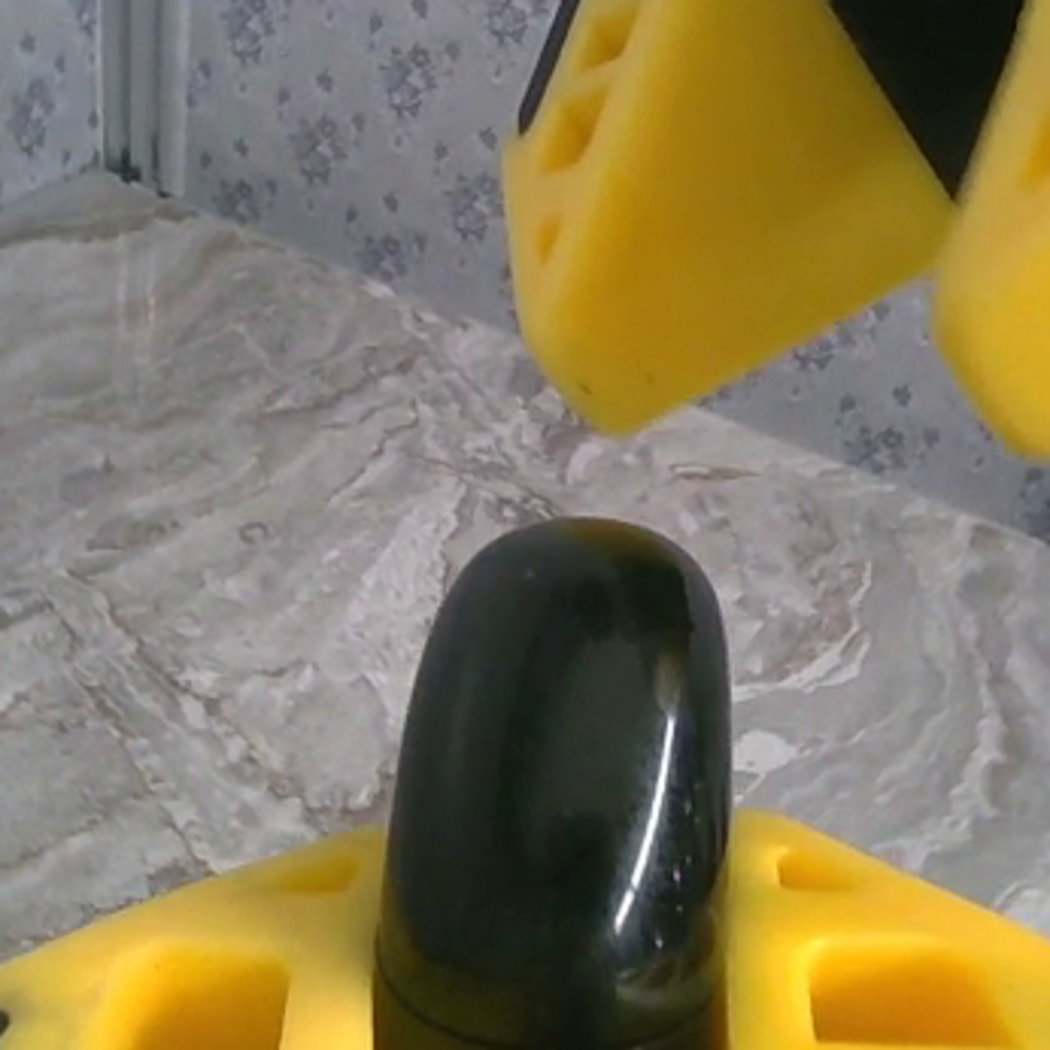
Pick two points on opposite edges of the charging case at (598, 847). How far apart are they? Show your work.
Physical span ≈ 1.9 cm
Edge pixels: (387, 841), (726, 852)
Span in pixels = √((726 − 387)² + (852 − 841)²) = 339 px
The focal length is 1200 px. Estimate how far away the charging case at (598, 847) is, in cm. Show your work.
Depth = focal length × physical span ÷ span in pixels = 1200 × 1.9 ÷ 339 = 6.7 cm
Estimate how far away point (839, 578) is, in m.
0.581
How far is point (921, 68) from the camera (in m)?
0.143
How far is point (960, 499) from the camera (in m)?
0.731
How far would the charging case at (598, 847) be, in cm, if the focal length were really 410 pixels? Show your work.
Depth = focal length × physical span ÷ span in pixels = 410 × 1.9 ÷ 339 = 2.3 cm
